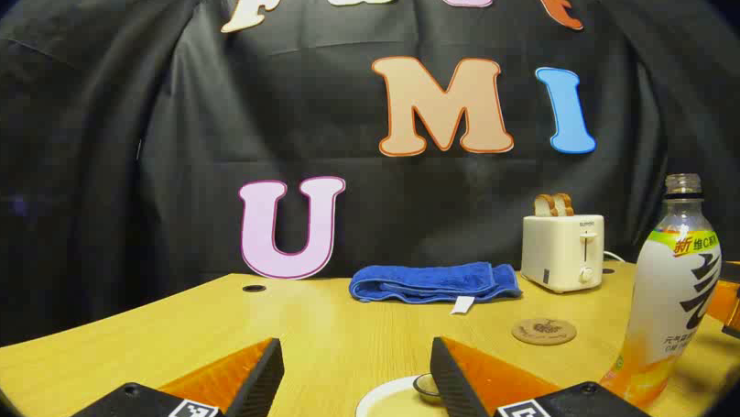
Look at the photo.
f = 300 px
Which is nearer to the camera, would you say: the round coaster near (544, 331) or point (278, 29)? round coaster near (544, 331)
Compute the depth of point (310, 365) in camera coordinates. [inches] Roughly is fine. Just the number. 10
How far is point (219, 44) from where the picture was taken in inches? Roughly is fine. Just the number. 30
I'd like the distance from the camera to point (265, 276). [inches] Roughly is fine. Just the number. 27
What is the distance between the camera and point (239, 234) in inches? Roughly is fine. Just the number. 29
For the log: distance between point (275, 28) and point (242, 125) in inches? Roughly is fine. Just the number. 17
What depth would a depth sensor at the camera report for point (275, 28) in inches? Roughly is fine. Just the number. 30
